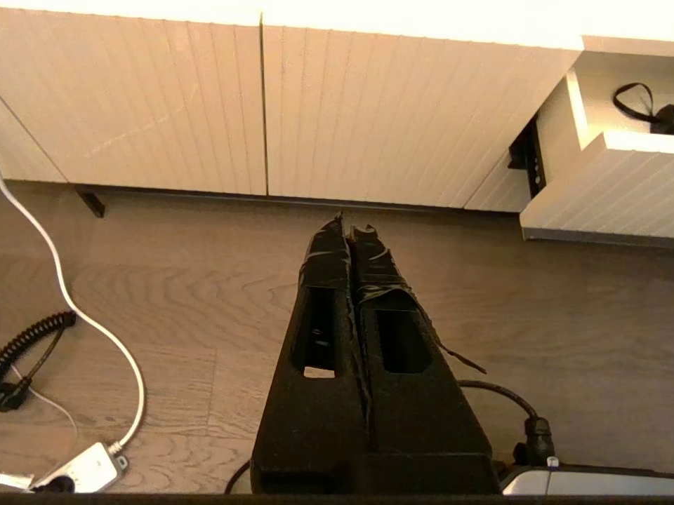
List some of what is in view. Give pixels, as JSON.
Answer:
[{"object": "drawer", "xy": [637, 203]}]

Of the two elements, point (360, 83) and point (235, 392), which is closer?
point (360, 83)

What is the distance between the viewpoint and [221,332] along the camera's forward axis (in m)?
0.76

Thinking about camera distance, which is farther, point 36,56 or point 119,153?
point 119,153

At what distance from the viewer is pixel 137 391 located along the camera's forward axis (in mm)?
700

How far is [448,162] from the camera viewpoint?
62.4cm

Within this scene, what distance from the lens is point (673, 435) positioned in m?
0.76

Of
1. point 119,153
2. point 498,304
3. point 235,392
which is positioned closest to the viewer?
point 119,153

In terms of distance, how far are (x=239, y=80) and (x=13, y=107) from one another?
28.1cm

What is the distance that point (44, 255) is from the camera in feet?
2.52

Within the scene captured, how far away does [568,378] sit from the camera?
782mm

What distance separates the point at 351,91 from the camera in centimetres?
49.9

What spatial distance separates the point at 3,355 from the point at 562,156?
2.684 ft

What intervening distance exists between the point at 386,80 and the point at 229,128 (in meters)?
0.20

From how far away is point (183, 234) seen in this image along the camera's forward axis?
0.82 m

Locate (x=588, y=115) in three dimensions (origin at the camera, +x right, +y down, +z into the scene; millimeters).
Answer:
(297, -163, 568)

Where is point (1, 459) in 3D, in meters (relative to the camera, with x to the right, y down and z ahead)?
(-0.500, 0.310, 0.638)

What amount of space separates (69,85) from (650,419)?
0.96 meters
